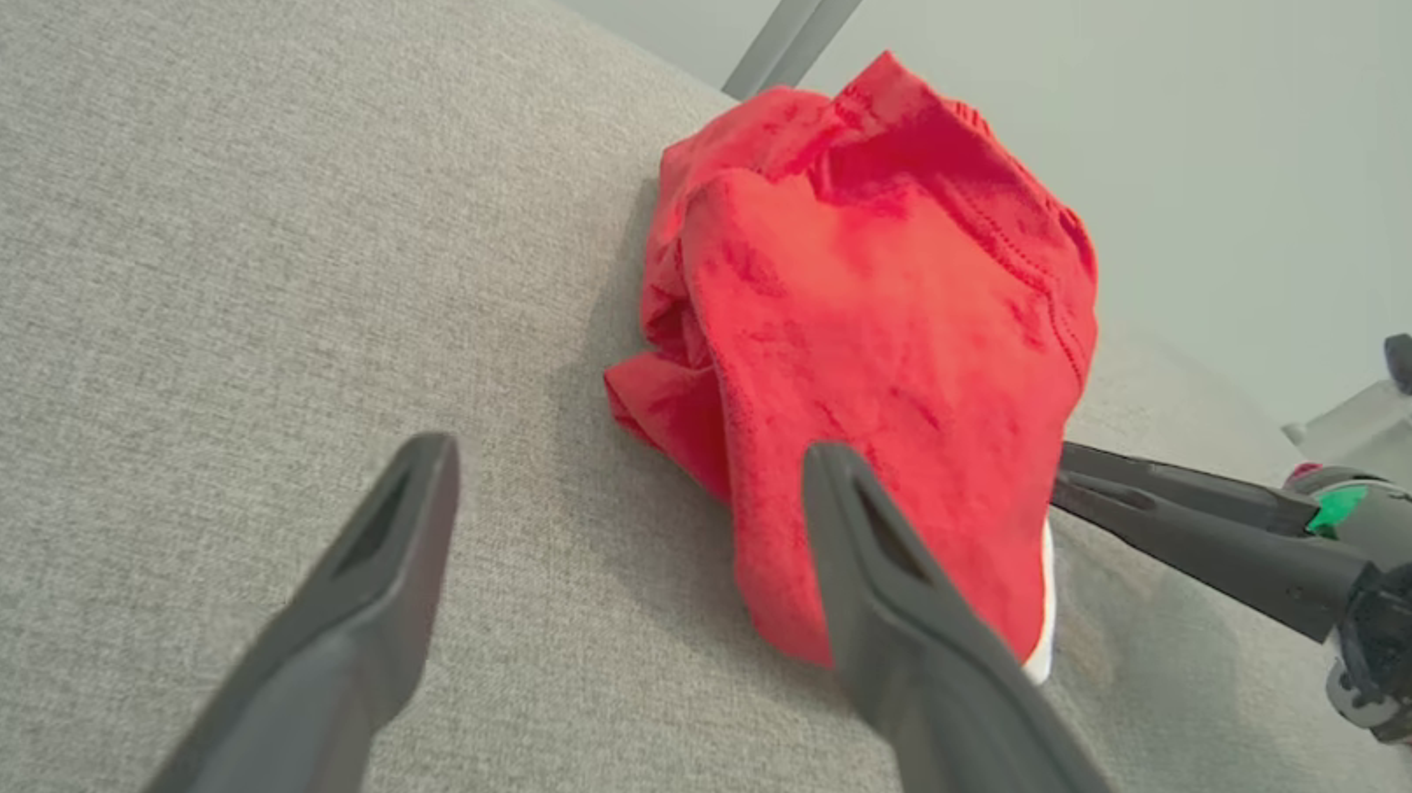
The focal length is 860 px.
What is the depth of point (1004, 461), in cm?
19.9
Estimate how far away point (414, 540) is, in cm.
8.5
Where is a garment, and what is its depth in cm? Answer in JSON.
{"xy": [875, 326], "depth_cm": 19.1}
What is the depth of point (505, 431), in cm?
20.9
